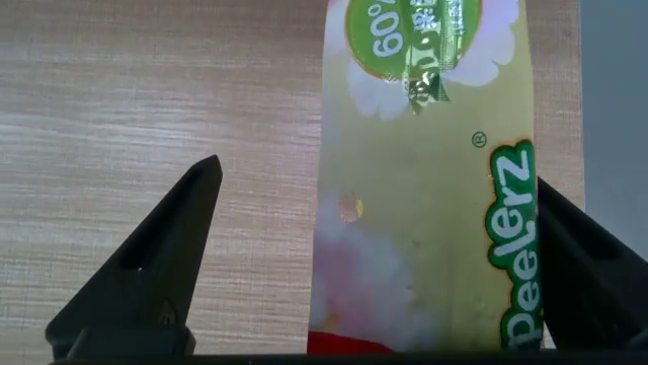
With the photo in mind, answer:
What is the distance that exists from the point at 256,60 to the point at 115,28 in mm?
112

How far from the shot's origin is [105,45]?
0.822 feet

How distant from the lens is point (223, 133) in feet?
0.807

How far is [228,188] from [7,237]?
0.164m

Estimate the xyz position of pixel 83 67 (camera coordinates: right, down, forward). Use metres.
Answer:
(-0.183, -0.087, 0.248)

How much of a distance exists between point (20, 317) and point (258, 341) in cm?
17.1

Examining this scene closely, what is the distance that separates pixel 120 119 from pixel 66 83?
5.1 centimetres

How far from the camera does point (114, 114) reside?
246 mm

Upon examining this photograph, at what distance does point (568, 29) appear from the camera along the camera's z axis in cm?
24.5

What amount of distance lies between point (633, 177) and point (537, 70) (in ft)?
0.349

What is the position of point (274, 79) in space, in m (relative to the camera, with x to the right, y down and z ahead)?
(-0.036, -0.077, 0.250)

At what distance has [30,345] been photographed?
0.230 metres

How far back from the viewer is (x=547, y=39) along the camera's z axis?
244mm

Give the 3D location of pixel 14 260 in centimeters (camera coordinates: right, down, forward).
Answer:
(-22.2, 5.7, 23.5)

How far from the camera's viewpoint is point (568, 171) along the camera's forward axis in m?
0.236

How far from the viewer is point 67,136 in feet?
0.798

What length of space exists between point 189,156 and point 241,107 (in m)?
0.053

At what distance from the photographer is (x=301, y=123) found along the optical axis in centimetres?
24.6
